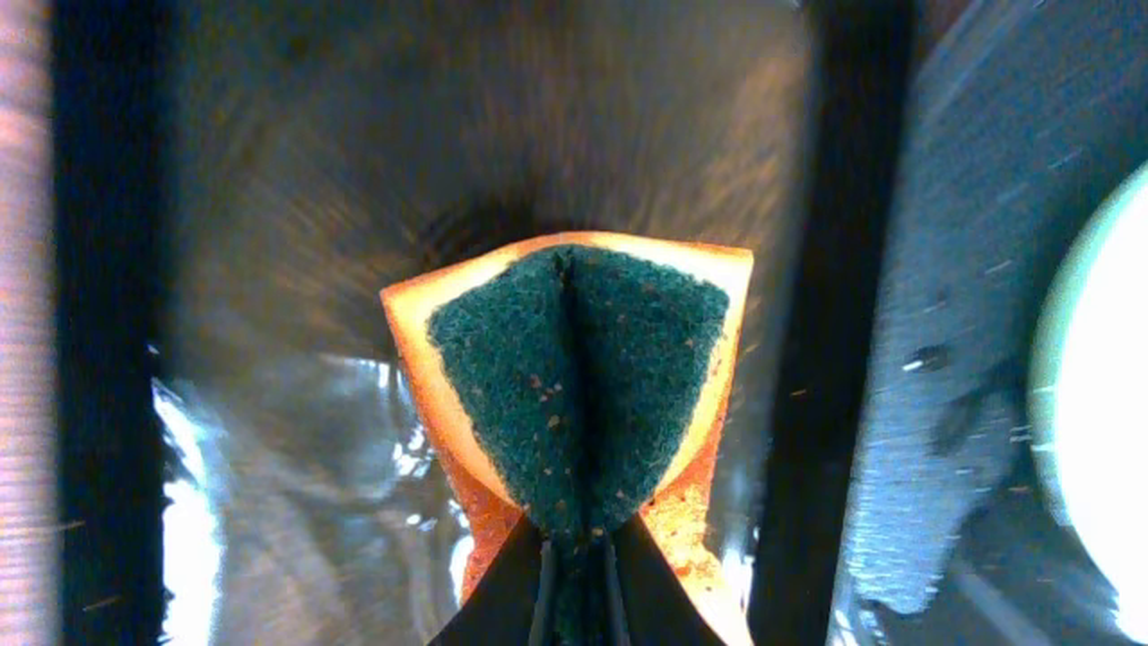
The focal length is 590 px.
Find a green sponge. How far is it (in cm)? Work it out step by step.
Position in the image: (576, 341)
Endpoints: (455, 387), (662, 473)
Apparent span = √((662 - 455)² + (473 - 387)²) = 224 px
Physical span ≈ 3.2 cm
Depth = focal length · physical span / apparent span = 590 · 3.2 / 224 = 8.4 cm
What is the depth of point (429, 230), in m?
0.161
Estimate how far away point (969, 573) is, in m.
0.204
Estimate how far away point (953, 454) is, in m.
0.197
